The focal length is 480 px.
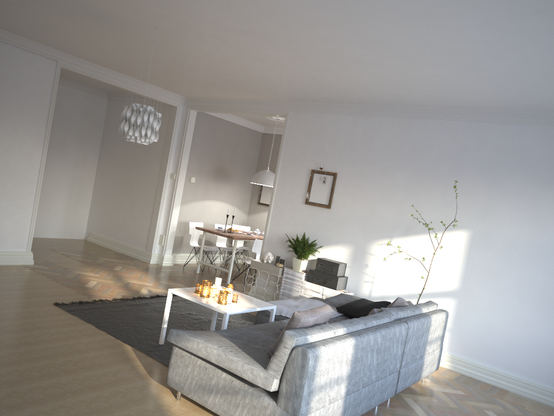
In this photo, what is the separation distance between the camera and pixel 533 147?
4852 millimetres

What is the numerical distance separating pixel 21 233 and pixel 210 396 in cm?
438

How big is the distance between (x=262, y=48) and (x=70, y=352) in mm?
3052

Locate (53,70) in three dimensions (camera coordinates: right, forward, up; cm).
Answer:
(-287, 616, 186)

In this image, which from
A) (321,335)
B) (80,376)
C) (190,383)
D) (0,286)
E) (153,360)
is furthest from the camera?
(0,286)

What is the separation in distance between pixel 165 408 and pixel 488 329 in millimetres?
3450

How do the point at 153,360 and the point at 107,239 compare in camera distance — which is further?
the point at 107,239

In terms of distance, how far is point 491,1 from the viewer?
2.71 metres

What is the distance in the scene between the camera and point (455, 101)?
4958mm

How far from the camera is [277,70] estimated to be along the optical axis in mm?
5054

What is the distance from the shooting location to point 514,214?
491cm

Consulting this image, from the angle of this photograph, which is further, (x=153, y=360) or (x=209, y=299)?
(x=209, y=299)

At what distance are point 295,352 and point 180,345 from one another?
87 centimetres

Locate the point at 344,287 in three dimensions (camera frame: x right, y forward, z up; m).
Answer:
(0.84, 5.94, -0.89)

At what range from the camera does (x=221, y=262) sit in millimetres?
8434

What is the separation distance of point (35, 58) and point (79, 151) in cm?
295

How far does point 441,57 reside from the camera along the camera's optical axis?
3.76 metres

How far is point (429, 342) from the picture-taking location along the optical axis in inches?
170

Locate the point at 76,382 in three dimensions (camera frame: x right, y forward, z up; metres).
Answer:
(-1.36, 3.26, -1.13)

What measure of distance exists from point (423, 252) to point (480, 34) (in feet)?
9.10

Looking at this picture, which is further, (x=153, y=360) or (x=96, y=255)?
(x=96, y=255)

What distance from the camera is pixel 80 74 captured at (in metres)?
6.50

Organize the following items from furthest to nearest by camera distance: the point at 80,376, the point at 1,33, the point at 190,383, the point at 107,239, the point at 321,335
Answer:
the point at 107,239, the point at 1,33, the point at 80,376, the point at 190,383, the point at 321,335
